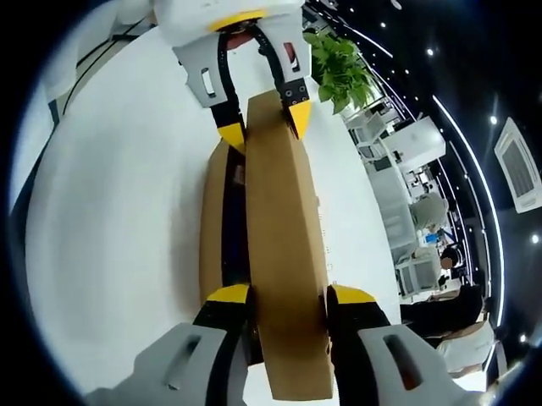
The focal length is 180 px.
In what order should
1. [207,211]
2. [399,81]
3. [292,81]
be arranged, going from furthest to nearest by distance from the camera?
[399,81] > [207,211] > [292,81]

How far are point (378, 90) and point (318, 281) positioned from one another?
6487mm

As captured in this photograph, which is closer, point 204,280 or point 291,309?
point 291,309

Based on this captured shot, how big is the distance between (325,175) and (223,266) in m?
0.45

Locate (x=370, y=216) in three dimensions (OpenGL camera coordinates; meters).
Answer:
(0.383, -0.045, -0.707)

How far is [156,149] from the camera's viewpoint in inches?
8.55

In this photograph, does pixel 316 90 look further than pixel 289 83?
Yes

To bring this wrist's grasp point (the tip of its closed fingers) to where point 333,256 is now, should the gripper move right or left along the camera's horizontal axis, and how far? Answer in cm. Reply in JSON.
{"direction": "right", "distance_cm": 11.5}

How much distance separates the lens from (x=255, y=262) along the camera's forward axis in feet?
0.35

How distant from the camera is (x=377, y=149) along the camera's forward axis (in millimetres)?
2646

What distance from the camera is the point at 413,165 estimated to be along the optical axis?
357.7 cm

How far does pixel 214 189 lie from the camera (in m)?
0.22

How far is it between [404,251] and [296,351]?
8.232ft

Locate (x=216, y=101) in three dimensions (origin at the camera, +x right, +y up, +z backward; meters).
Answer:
(-0.054, 0.086, -0.122)

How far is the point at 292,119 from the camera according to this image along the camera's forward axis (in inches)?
6.15

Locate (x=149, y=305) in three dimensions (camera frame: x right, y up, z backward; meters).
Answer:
(-0.160, -0.120, -0.145)

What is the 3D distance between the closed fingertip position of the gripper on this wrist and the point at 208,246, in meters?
0.12

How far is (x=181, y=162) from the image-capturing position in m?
0.24

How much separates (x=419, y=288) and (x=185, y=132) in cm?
243.5

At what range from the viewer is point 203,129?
11.49 inches

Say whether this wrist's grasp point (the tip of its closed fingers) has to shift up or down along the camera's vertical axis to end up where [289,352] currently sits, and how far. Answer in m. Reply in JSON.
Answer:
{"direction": "down", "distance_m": 0.031}

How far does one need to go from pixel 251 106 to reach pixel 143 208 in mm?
189

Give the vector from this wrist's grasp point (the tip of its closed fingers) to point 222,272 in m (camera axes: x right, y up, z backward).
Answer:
(-0.069, -0.008, -0.029)

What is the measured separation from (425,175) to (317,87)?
5006mm

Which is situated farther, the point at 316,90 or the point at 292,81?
the point at 316,90

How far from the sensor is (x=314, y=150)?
55.5cm

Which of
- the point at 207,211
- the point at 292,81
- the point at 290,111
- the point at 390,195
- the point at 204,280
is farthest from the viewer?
the point at 390,195
